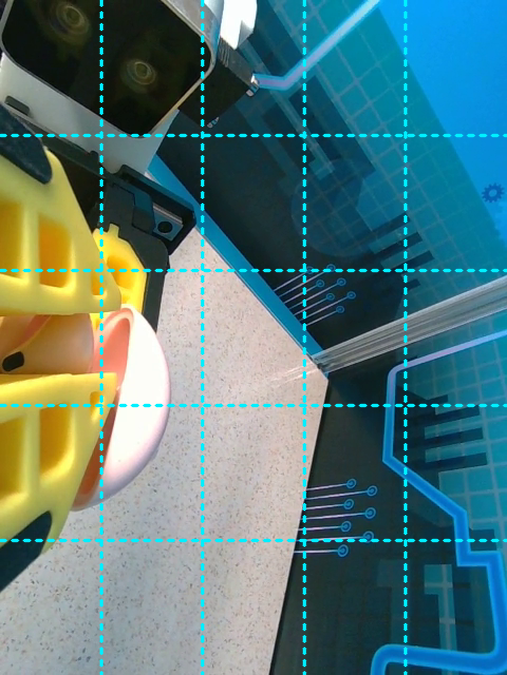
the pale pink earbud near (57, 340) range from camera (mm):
88
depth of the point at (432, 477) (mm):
594
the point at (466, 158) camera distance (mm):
632
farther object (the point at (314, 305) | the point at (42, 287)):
point at (314, 305)
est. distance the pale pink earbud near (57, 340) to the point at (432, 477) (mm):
624
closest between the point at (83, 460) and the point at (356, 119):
point at (83, 460)
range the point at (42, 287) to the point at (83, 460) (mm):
32
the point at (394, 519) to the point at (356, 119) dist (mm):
603
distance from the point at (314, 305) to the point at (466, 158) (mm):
382
